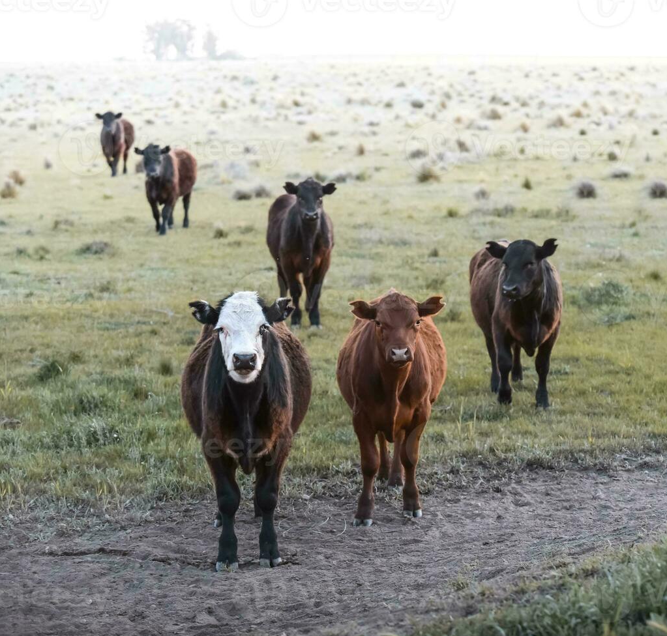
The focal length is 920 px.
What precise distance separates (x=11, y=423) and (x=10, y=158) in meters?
25.3

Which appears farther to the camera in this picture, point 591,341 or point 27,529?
point 591,341

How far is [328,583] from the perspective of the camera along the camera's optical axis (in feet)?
18.2

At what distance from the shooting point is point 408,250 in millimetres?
17156

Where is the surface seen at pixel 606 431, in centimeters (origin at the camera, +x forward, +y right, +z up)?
(837, 248, -103)

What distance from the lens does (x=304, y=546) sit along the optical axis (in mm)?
6285

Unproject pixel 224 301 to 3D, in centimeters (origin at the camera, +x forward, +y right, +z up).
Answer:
(603, -71, 11)

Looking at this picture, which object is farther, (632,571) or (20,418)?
(20,418)

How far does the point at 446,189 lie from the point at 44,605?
19959mm

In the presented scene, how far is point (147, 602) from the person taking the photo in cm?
541

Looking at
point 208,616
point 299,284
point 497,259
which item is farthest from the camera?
point 299,284

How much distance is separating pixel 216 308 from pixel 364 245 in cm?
1189

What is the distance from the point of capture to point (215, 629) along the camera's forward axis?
5.02 meters

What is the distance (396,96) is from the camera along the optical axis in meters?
46.8

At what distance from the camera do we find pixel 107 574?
5.81m

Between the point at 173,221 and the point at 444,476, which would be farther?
the point at 173,221

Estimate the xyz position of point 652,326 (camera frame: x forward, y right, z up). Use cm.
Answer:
(1205, 417, -11)

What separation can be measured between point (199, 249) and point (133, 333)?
613 cm

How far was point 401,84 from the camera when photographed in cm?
5062

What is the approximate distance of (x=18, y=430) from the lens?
27.6ft

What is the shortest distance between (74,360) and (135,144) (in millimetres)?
24387

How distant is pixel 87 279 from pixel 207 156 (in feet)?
53.8

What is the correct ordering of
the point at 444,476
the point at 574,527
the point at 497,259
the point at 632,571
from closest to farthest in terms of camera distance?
1. the point at 632,571
2. the point at 574,527
3. the point at 444,476
4. the point at 497,259
